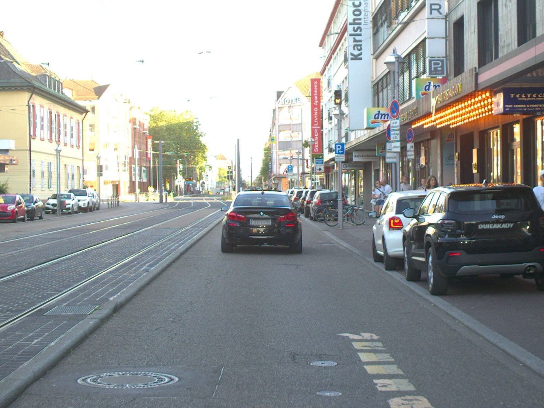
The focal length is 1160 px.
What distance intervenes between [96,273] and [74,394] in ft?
37.4

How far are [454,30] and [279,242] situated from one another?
1545 centimetres

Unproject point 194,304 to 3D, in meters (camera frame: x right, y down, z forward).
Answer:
(-1.04, 1.33, 15.55)

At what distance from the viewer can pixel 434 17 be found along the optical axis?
149ft

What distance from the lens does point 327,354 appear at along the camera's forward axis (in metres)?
10.8

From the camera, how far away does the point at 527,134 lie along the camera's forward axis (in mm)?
30219

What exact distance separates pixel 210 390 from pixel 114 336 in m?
3.36

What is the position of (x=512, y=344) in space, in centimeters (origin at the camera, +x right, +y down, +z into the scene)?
(237, 137, 1146)

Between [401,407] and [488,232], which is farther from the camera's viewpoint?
[488,232]

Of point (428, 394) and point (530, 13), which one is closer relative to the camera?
point (428, 394)

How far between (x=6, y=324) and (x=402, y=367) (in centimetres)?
473

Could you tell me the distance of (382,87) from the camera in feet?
209

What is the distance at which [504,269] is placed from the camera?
1575cm

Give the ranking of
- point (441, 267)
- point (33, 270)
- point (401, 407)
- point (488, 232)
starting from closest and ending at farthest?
point (401, 407), point (488, 232), point (441, 267), point (33, 270)

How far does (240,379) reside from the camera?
9.37 meters

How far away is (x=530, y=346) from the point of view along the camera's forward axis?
11303 mm

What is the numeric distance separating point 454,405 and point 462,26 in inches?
1181

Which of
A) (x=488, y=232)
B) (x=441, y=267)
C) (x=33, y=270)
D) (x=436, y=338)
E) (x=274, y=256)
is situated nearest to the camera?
(x=436, y=338)

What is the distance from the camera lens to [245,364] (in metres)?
10.0

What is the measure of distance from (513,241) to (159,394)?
8.19 metres

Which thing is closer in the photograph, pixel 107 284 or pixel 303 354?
pixel 303 354

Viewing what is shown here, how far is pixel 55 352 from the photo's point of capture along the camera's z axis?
10.2m

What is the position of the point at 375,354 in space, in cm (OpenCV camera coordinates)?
(97, 139, 1085)
